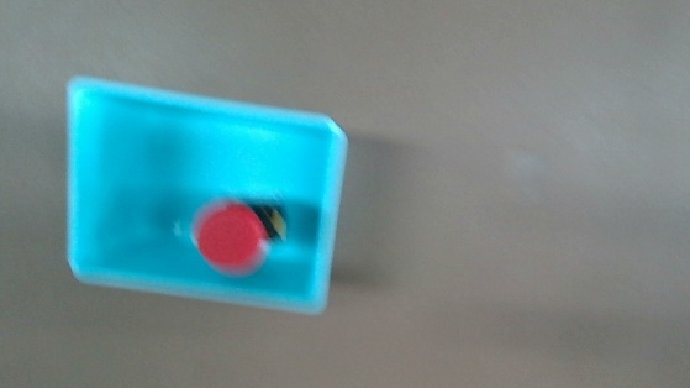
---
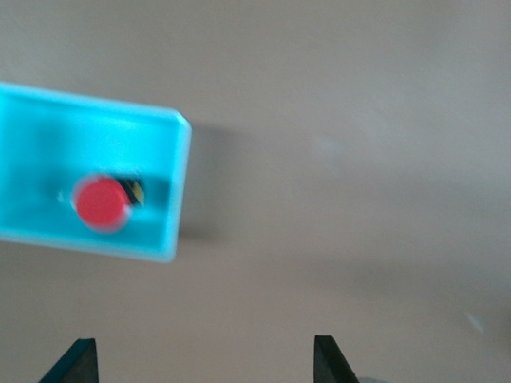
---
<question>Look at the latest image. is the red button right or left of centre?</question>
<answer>left</answer>
